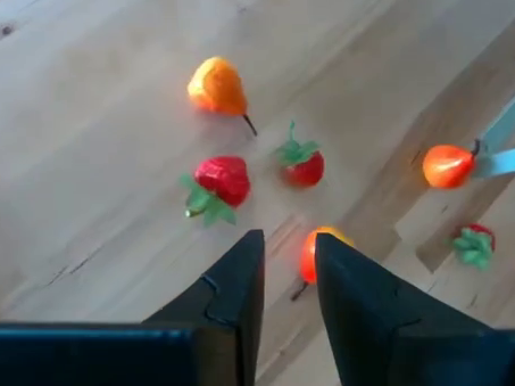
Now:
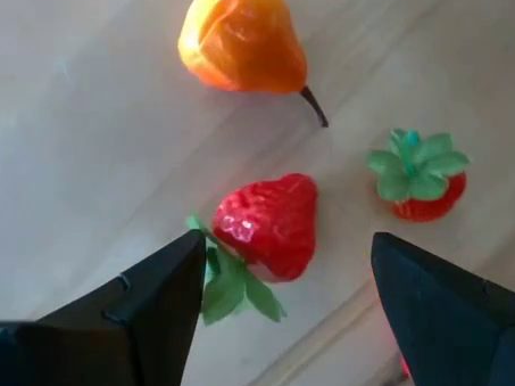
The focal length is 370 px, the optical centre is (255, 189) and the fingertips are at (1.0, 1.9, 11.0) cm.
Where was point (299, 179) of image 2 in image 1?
[241, 160]
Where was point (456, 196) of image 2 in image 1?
[320, 170]
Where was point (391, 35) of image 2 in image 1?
[289, 95]
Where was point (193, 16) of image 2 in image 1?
[199, 73]
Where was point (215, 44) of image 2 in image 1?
[209, 86]
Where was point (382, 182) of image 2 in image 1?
[282, 159]
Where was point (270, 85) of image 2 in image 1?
[229, 107]
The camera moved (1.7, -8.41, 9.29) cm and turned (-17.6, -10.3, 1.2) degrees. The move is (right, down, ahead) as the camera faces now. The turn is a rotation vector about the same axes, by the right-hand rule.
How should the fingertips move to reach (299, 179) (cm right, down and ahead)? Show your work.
Match in image 1: (241, 160)
Lens distortion: small
Corrected for the turn = (241, 160) rotated by (17.6, 10.3, -1.2) degrees = (308, 37)
Parallax in y = 37 - 179 = -142 px
Pixels from centre = 37 - 189 = -152 px
Depth = (focal length * move down - pixels from centre * move ahead) / parallax = (370 * (-8.41) - (-152) * 9.29) / (-142) = (-3111.7 - (-1412.08)) / (-142) = -1699.62 / (-142) = 12.0 cm
Right of the camera = (x - centre x) * depth / focal length = (299 - 255) * 12.0 / 370 = 1.4 cm
Down from the camera = (y - centre y) * depth / focal length = (179 - 189) * 12.0 / 370 = -0.3 cm
Offset = (right, down, depth) - fingertips = (1.4, -0.3, 12.0) - (1.0, 1.9, 11.0) = (0.4, -2.2, 1.0) cm
Between the fingers? no
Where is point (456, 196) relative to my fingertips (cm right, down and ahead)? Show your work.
Match in image 1: (320, 170)
Lens distortion: small
Corrected for the turn = (320, 170) rotated by (17.6, 10.3, -1.2) degrees = (398, 43)
Parallax in y = 43 - 196 = -153 px
Pixels from centre = 43 - 189 = -146 px
Depth = (focal length * move down - pixels from centre * move ahead) / parallax = (370 * (-8.41) - (-146) * 9.29) / (-153) = (-3111.7 - (-1356.34)) / (-153) = -1755.36 / (-153) = 11.5 cm
Right of the camera = (x - centre x) * depth / focal length = (456 - 255) * 11.5 / 370 = 6.2 cm
Down from the camera = (y - centre y) * depth / focal length = (196 - 189) * 11.5 / 370 = 0.2 cm
Offset = (right, down, depth) - fingertips = (6.2, 0.2, 11.5) - (1.0, 1.9, 11.0) = (5.2, -1.7, 0.5) cm
Between the fingers? no
